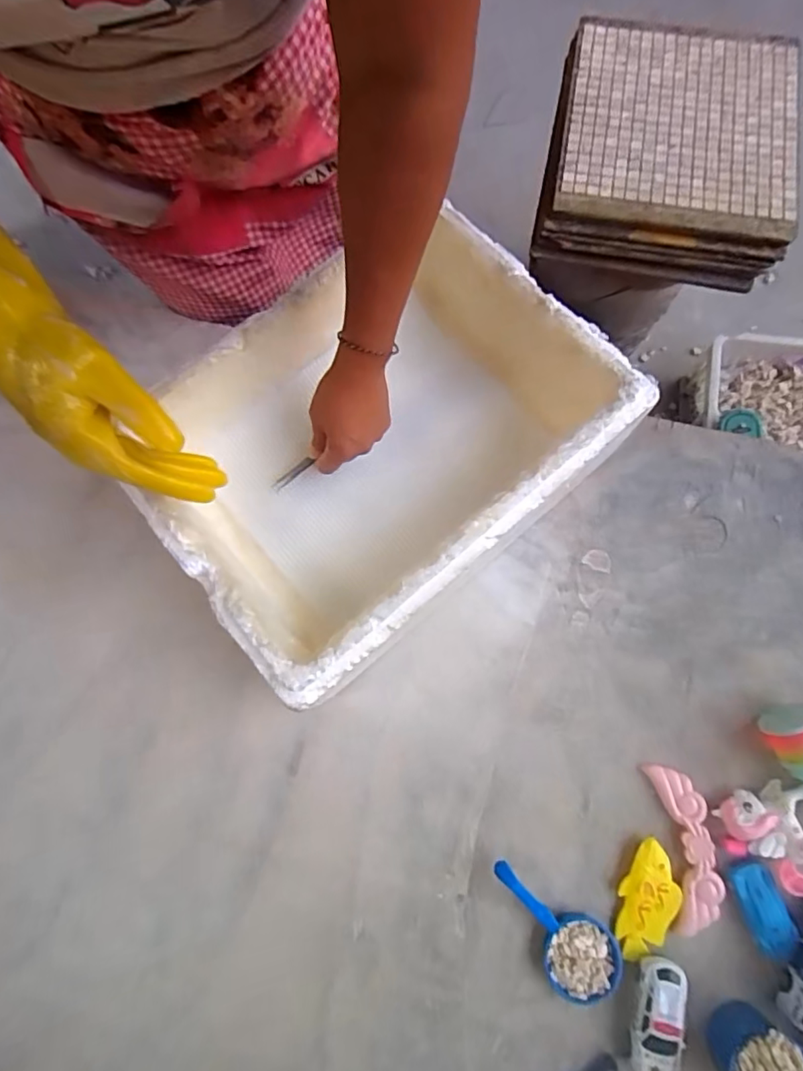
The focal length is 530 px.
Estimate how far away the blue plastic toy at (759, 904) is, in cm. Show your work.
Opposite edges: (740, 860), (788, 960)
True size ~ 10.0 cm
Size in pixels = sqrt((788 - 740)**2 + (960 - 860)**2) = 111 px
Distance from the camera = focal length * true size / size in pixels = 530 * 10.0 / 111 = 47.7 cm
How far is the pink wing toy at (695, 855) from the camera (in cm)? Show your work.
Opposite edges: (661, 765), (696, 935)
True size ~ 16.3 cm
Size in pixels = sqrt((696 - 661)**2 + (935 - 765)**2) = 174 px
Distance from the camera = focal length * true size / size in pixels = 530 * 16.3 / 174 = 49.6 cm
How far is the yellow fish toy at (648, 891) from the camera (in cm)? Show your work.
Opposite edges: (669, 857), (622, 953)
True size ~ 9.8 cm
Size in pixels = sqrt((669 - 622)**2 + (953 - 857)**2) = 107 px
Distance from the camera = focal length * true size / size in pixels = 530 * 9.8 / 107 = 48.5 cm
